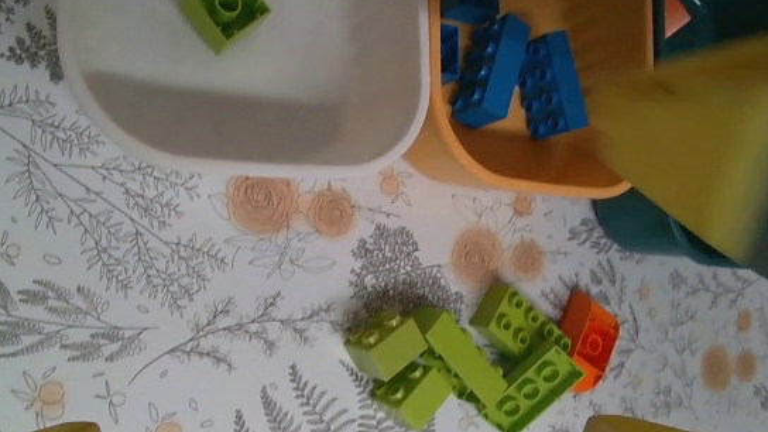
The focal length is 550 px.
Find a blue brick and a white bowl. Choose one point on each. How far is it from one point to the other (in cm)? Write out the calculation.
Blue brick: at (483, 99), depth ≈ 32.0 cm
White bowl: at (319, 93), depth ≈ 31.2 cm
Difference in the image plane ≈ 9.5 cm
Depth difference = 32.0 - 31.2 = 0.8 cm
Total distance = sqrt(difference in the image plane^2 + depth difference^2) = sqrt(9.5^2 + 0.8^2) = 9.5 cm
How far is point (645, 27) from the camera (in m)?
0.336
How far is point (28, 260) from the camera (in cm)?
25.1
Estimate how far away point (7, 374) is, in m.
0.245
